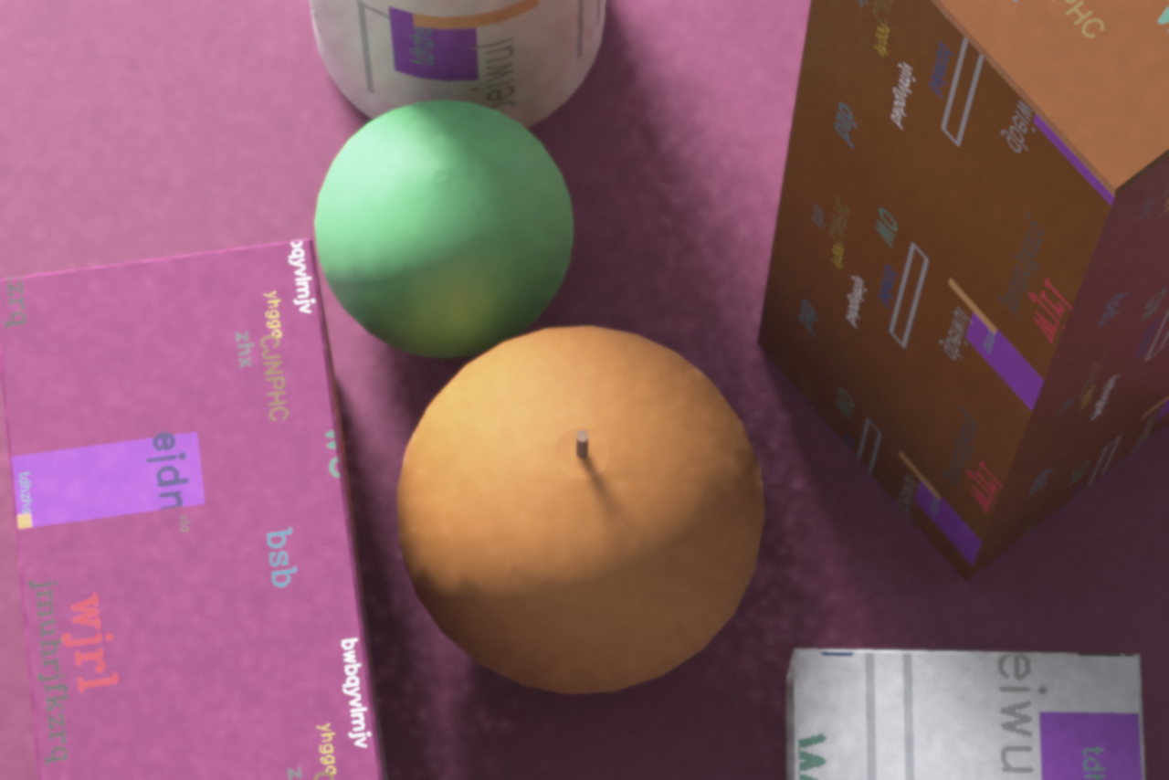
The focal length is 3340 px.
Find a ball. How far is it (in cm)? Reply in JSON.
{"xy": [444, 228], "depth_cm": 70.8}
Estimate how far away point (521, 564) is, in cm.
67.1
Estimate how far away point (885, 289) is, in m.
0.66
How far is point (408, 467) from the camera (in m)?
0.69
